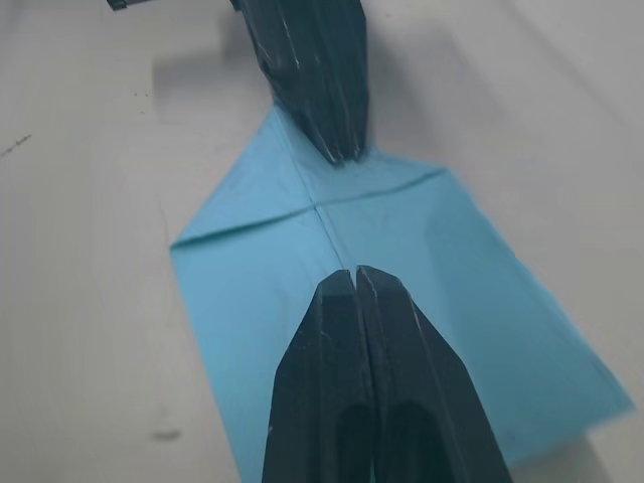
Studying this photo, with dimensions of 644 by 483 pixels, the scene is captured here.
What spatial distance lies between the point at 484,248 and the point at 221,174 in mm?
87

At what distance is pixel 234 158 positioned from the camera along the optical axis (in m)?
0.136

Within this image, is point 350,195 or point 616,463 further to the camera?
point 350,195

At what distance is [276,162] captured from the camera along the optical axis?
5.16 inches

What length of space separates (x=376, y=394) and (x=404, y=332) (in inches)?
0.48

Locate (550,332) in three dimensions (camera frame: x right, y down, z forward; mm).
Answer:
(58, 24, 99)

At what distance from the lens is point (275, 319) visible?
10.2 cm

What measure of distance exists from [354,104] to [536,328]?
8.1 centimetres

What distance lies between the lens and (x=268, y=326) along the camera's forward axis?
0.101 m

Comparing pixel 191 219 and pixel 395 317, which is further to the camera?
pixel 191 219

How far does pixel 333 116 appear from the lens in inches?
4.65

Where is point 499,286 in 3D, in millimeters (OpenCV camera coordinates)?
(49, 13, 108)

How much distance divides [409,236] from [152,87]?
0.122 meters

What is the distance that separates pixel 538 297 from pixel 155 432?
0.340ft

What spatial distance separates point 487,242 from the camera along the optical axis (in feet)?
0.382

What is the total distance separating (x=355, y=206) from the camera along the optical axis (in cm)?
12.3

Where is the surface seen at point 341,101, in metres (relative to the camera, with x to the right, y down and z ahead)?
(0.006, -0.042, 0.120)

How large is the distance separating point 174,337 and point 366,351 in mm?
60

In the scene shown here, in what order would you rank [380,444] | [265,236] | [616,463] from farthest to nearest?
[265,236]
[616,463]
[380,444]

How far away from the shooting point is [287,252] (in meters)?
0.114

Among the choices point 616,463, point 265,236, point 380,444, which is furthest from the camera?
point 265,236

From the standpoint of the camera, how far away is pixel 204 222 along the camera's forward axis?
0.120 m

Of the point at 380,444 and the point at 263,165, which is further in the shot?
the point at 263,165
